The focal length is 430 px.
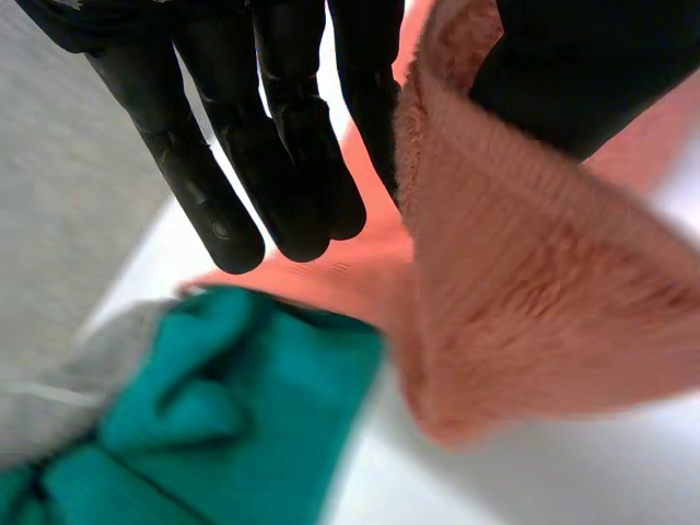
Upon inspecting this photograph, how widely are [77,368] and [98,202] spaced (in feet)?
1.42

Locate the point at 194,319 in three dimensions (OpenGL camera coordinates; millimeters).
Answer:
(-104, -36, -285)

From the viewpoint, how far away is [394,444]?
26.6 cm

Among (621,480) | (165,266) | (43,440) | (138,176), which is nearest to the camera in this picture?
(621,480)

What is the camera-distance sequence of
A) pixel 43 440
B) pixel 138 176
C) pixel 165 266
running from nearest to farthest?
pixel 43 440 < pixel 165 266 < pixel 138 176

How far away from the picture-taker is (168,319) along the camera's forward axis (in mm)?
291

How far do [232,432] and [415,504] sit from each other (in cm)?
11.4

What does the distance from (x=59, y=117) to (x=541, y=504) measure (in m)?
0.73

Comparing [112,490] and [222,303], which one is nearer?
[112,490]

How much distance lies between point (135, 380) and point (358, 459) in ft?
0.48

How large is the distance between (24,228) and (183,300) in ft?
1.49

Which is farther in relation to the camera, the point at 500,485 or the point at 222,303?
the point at 222,303

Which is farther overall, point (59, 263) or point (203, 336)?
point (59, 263)

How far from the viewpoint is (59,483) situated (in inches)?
9.95

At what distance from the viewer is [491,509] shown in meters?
0.23

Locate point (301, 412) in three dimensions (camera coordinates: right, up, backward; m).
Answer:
(-0.031, -0.091, -0.265)

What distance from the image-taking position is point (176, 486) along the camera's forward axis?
24.9 cm

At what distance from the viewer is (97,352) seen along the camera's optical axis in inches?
12.47

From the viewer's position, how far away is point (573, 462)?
22.4cm

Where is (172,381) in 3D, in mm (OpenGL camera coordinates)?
(-106, -68, -253)

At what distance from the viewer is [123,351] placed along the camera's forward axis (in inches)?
11.87

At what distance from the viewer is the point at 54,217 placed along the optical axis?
622 mm

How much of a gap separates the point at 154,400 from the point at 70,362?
12.1 cm
